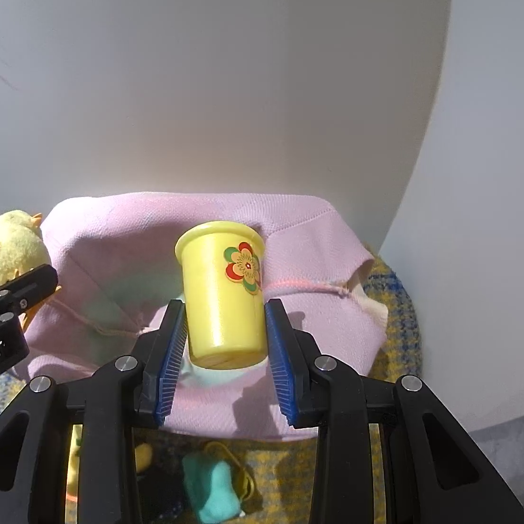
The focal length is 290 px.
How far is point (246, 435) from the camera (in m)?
0.136
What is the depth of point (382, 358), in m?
0.269
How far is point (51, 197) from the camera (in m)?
0.445
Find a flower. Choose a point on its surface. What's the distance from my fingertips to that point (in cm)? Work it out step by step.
Where the fingertips would meet: at (226, 313), depth ~ 12.9 cm
Flower: at (242, 268), depth ~ 11.3 cm
Ahead = object depth - fingertip depth = 11.3 - 12.9 = -1.6 cm
Right of the fingertips ~ 0.6 cm
Down from the fingertips ~ -2.3 cm
Distance = sqrt(ahead**2 + right**2 + down**2) = sqrt((-1.6)**2 + 0.6**2 + (-2.3)**2) = 2.9 cm
